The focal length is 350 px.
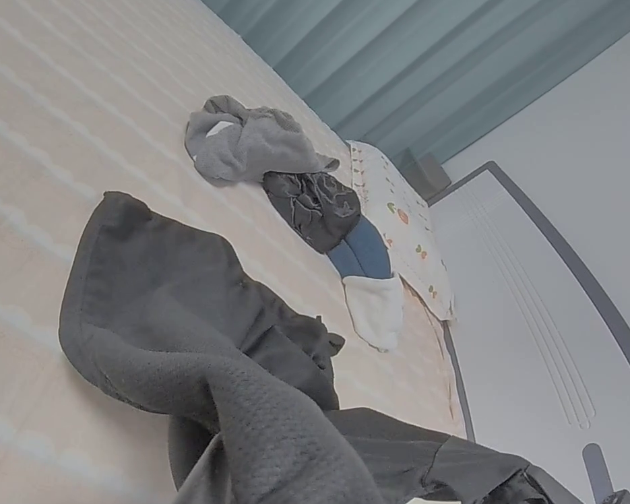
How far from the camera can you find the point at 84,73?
0.372 meters

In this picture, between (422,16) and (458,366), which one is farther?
(422,16)

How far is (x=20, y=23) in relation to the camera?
310 millimetres

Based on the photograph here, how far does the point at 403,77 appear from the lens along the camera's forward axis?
5.000 feet

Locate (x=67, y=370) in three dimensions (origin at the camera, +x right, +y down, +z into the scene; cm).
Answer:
(-17.6, 8.7, 20.5)

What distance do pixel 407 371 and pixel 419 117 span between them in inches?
53.42

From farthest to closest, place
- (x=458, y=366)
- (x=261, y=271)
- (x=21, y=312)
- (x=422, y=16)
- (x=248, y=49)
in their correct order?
(x=422, y=16)
(x=248, y=49)
(x=458, y=366)
(x=261, y=271)
(x=21, y=312)

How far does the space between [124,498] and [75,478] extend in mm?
39

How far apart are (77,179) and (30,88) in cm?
13.8

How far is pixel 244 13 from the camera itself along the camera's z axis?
4.346 ft

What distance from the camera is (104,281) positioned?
24.1 cm

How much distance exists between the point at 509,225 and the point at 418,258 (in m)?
0.425

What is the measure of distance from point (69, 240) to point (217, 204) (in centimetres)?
23.4

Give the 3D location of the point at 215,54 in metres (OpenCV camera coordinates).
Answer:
(-0.247, -0.524, 0.818)

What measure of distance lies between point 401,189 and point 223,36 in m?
0.806

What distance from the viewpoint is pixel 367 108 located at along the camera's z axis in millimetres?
1630

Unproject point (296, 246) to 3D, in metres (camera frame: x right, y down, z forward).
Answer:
(-0.030, -0.010, 0.593)

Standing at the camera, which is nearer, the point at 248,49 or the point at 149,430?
the point at 149,430

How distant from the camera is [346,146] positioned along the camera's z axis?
4.556ft

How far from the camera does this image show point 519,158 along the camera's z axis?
1359 mm

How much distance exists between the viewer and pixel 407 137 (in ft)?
5.658

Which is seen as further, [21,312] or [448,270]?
[448,270]

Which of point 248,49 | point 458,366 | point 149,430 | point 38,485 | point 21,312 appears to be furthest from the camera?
point 248,49
